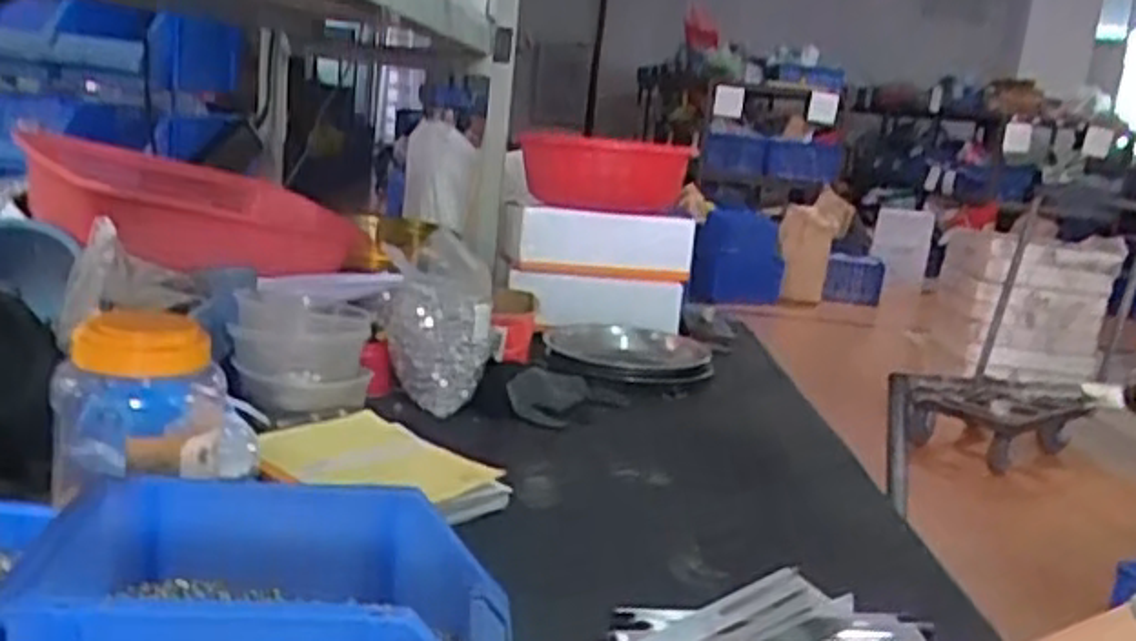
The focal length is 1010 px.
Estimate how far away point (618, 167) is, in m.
1.40
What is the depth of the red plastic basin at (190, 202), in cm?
120.7
